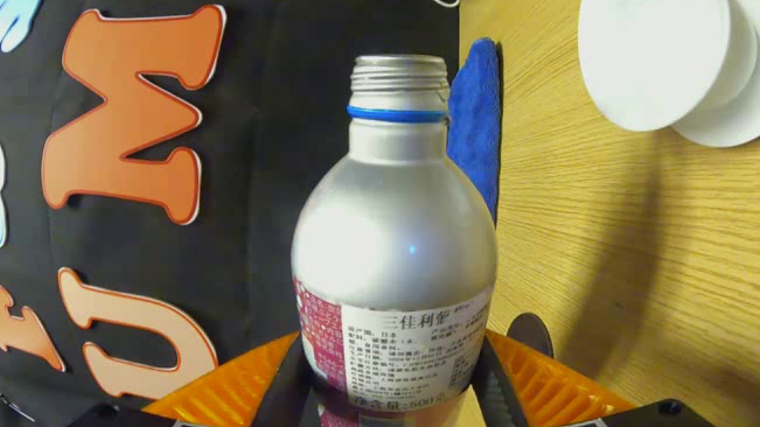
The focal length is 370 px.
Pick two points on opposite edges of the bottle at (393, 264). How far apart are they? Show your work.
True span ~ 5.5 cm
Endpoints: (292, 264), (495, 264)
Apparent span = 495 - 292 = 203 px
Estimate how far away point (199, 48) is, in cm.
47.4
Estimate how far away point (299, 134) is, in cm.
51.1
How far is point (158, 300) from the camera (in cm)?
47.5
